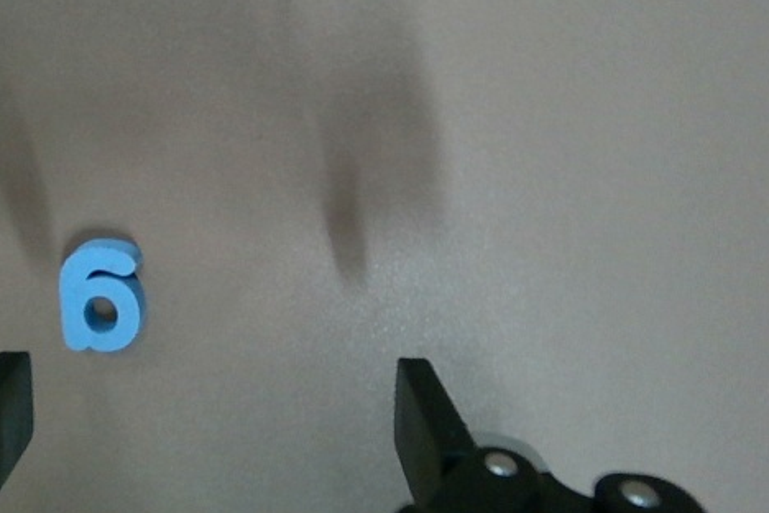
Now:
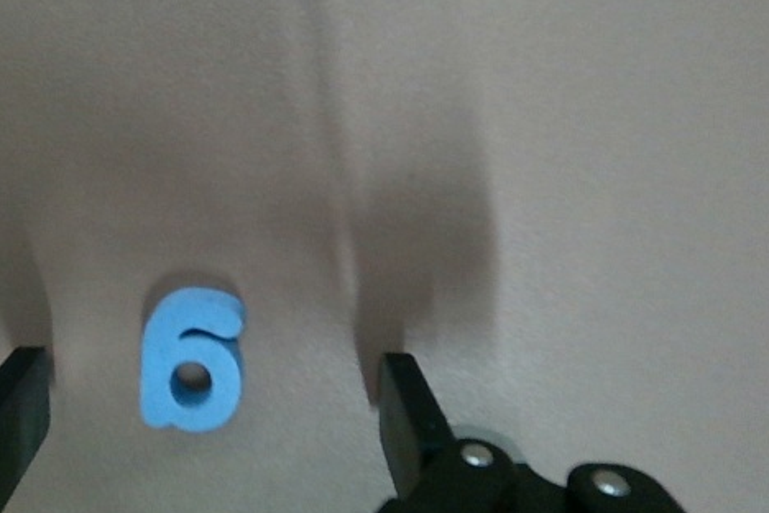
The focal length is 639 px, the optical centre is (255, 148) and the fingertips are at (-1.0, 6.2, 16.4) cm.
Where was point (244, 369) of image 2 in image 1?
[143, 297]
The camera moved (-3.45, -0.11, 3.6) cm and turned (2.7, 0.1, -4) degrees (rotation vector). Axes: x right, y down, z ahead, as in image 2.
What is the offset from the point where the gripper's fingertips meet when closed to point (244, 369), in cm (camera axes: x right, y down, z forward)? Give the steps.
In image 1: (143, 297)
Lens distortion: small
Corrected for the turn = (143, 297) rotated by (-2.7, -0.1, 4) degrees = (129, 321)
Parallax in x = 129 - 244 = -115 px
Pixels from centre = 129 - 255 = -126 px
Depth = (focal length · move right - pixels from centre · move ahead) / parallax = (639 · (-3.45) - (-126) · 3.6) / (-115) = (-2204.55 - (-453.6)) / (-115) = -1750.95 / (-115) = 15.2 cm
Right of the camera = (x - centre x) · depth / focal length = (244 - 255) · 15.2 / 639 = -0.3 cm
Down from the camera = (y - centre y) · depth / focal length = (369 - 148) · 15.2 / 639 = 5.3 cm
From the fingertips = (right, down, depth) - fingertips = (-0.3, 5.3, 15.2) - (-1.0, 6.2, 16.4) = (0.7, -0.9, -1.2) cm
Is that point where the fingertips would close? maybe
